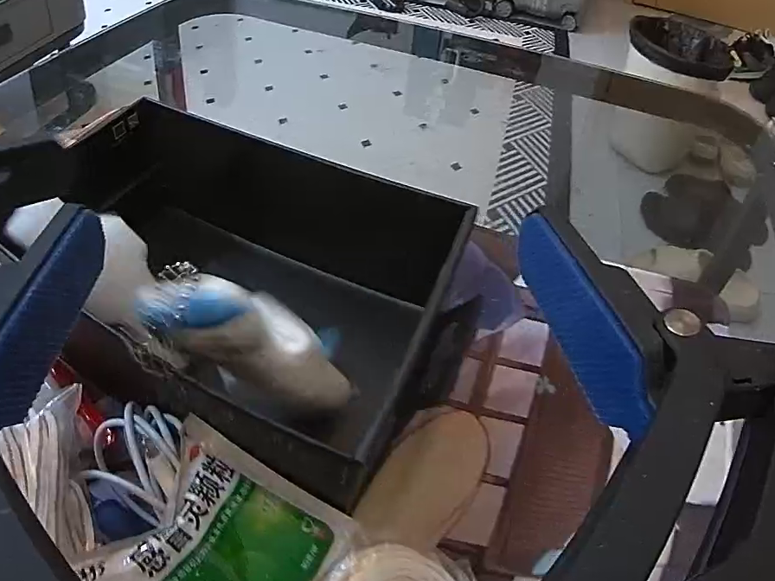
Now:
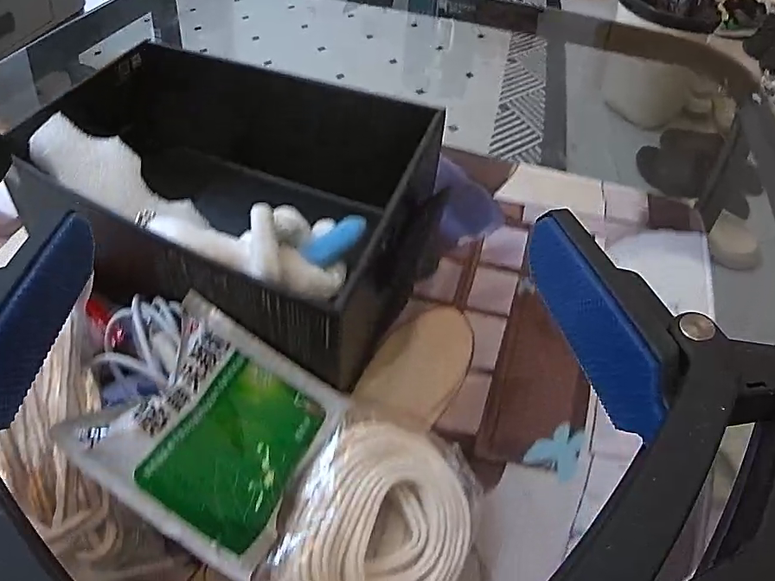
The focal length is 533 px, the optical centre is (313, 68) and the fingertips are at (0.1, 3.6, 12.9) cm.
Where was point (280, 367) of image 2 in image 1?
[288, 493]
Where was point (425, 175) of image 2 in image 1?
[451, 279]
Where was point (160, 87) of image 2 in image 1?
[160, 150]
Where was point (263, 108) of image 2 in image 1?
[276, 187]
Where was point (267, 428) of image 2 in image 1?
[272, 558]
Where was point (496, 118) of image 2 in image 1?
[500, 158]
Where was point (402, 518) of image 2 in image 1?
out of view
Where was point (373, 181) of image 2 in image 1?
[392, 271]
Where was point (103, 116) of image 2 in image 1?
[97, 179]
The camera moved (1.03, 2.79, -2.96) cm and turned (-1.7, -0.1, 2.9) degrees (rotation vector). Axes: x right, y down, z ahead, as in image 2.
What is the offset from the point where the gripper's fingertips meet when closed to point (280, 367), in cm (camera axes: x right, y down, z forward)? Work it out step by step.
Match in image 1: (288, 493)
Lens distortion: too large to triangulate
Estimated depth ≈ 16.3 cm
Right of the camera ≈ -1.1 cm
Down from the camera ≈ 10.4 cm
From the fingertips = (right, down, depth) - fingertips = (-1.1, 10.4, 16.3) - (0.1, 3.6, 12.9) = (-1.2, 6.8, 3.4) cm
Would closing now pinch that exact spot? no
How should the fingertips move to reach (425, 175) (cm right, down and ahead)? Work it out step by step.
Match in image 1: (451, 279)
Lens distortion: too large to triangulate
Estimated depth ≈ 22.2 cm
Right of the camera ≈ 4.8 cm
Down from the camera ≈ 4.6 cm
From the fingertips = (right, down, depth) - fingertips = (4.8, 4.6, 22.2) - (0.1, 3.6, 12.9) = (4.7, 1.0, 9.3) cm
Would closing now pinch that exact spot? no
